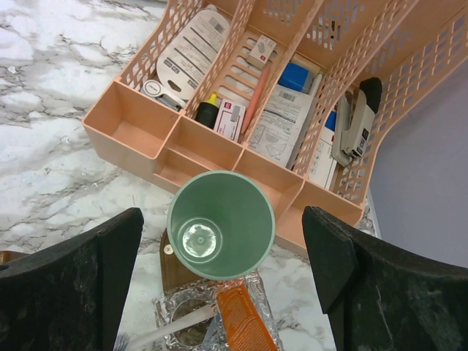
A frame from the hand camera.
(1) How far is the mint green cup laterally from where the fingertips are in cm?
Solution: left 0.9 cm
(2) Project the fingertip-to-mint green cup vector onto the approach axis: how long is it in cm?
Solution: about 9.3 cm
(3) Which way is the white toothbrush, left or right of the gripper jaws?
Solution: left
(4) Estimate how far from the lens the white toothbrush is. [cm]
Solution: about 25.1 cm
